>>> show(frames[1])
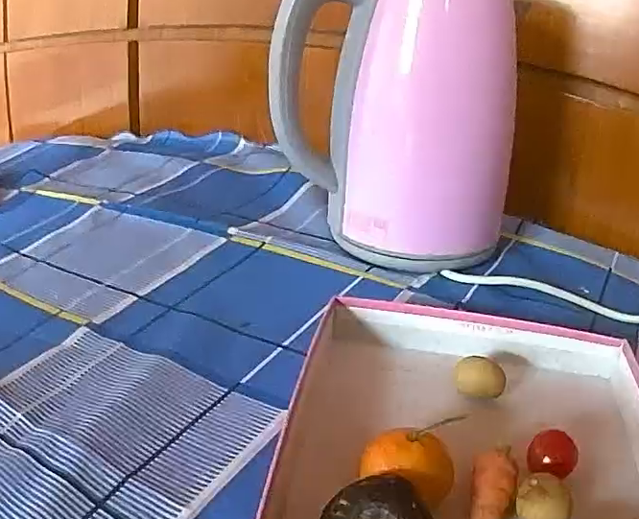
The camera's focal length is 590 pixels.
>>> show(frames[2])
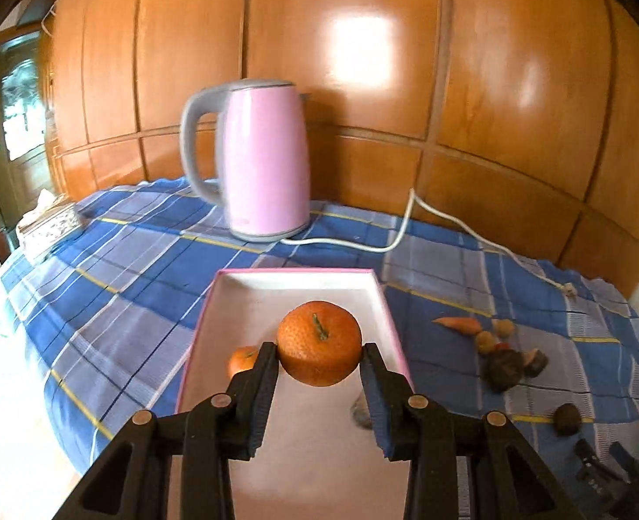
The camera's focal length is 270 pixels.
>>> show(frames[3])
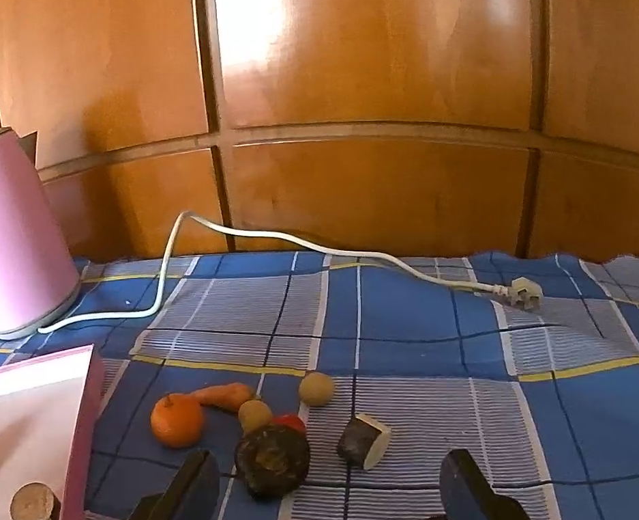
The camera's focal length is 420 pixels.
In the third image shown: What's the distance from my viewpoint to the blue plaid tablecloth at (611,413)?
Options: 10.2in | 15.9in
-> 10.2in
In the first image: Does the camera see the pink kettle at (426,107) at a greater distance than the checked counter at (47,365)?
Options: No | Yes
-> Yes
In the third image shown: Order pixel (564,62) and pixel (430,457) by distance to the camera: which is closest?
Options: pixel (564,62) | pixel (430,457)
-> pixel (430,457)
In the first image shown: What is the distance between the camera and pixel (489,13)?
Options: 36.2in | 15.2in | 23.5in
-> 15.2in
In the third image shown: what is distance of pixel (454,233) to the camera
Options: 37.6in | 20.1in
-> 20.1in
